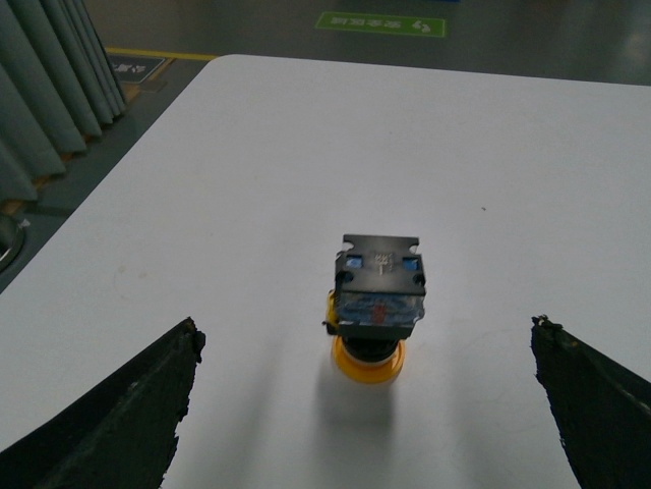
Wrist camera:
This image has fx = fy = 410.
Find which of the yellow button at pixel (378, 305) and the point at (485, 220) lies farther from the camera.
the point at (485, 220)
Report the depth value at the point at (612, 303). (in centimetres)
25.2 centimetres
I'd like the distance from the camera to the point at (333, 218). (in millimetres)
310 millimetres
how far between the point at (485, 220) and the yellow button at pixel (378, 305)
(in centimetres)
18.0 centimetres
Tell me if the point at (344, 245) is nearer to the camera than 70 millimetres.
nope
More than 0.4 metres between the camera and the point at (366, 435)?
nope
